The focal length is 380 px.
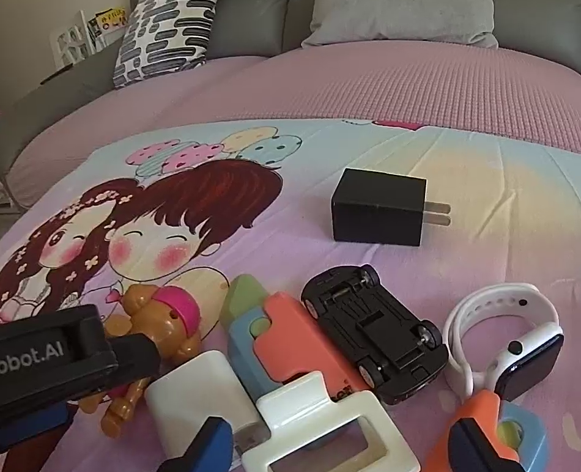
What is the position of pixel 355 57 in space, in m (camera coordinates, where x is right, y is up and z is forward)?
(0.100, 0.321, 0.605)

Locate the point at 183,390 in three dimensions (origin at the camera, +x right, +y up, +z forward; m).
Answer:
(-0.045, -0.060, 0.140)

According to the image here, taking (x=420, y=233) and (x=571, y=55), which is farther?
(x=571, y=55)

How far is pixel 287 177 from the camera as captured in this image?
0.29 metres

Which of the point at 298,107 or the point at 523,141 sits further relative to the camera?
the point at 298,107

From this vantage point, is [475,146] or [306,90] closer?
[475,146]

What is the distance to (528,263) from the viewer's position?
17.7 centimetres

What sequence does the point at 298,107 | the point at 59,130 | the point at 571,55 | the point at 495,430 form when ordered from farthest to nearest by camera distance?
the point at 59,130, the point at 571,55, the point at 298,107, the point at 495,430

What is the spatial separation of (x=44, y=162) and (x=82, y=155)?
21.8 centimetres

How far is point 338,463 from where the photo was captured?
4.83 inches

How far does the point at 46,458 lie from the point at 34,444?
0.02 m

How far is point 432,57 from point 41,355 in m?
0.64

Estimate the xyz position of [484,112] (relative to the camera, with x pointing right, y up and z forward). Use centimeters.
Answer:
(20.9, 15.1, 37.0)

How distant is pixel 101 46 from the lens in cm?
150.4

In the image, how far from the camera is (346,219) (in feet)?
0.69

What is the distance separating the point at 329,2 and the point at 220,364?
814 millimetres

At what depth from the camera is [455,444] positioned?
0.289 ft

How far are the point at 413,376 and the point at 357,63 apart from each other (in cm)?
55.9

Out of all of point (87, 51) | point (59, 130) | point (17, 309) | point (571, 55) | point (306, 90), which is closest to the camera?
point (17, 309)

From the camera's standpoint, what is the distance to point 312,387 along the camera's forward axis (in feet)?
0.37

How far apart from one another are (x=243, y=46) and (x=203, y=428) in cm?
110.9

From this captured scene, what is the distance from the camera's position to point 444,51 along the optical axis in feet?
1.90

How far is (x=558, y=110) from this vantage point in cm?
35.9
